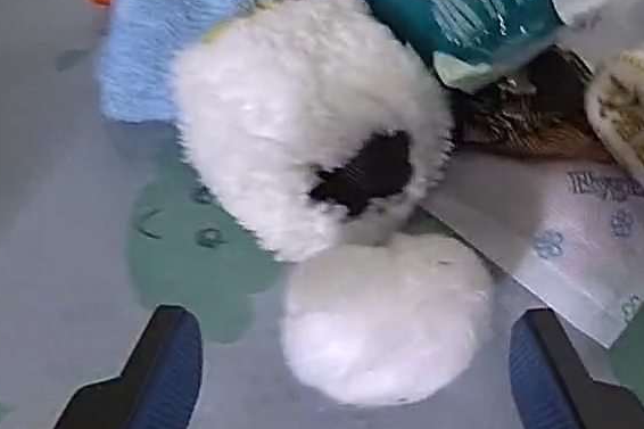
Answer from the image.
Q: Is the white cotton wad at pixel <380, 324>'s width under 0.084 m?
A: Yes
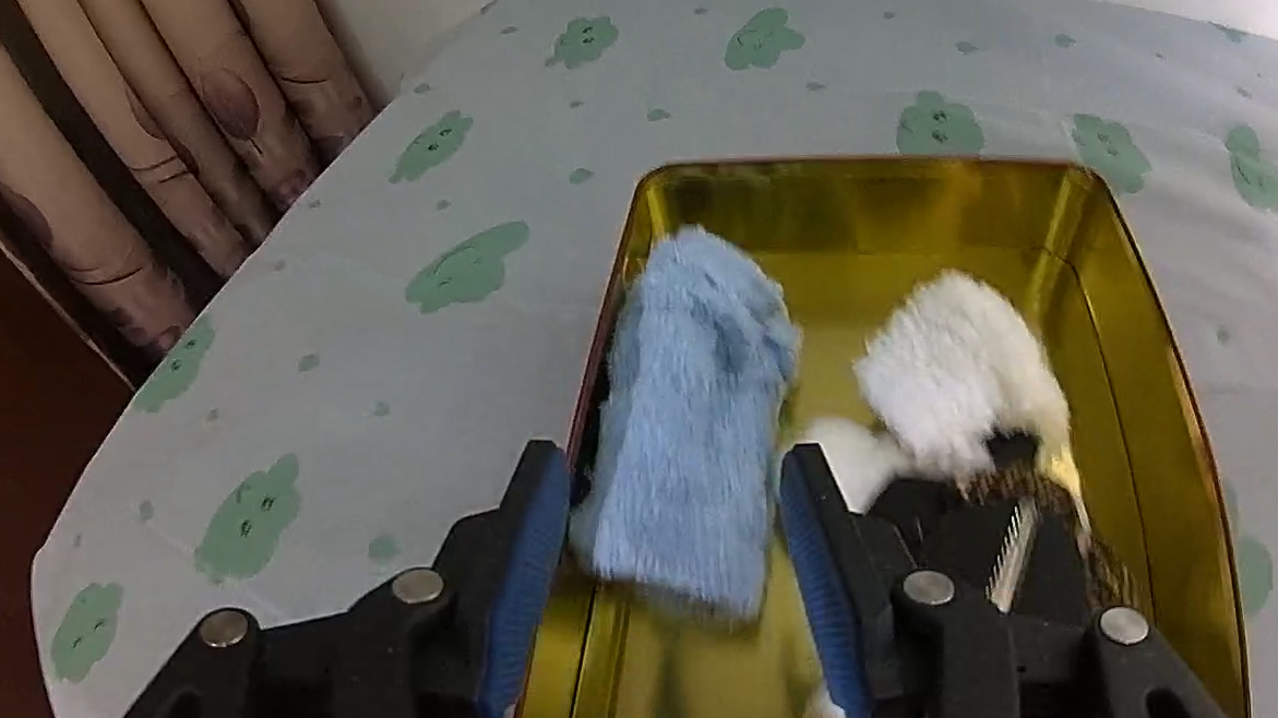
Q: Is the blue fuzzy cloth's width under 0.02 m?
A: No
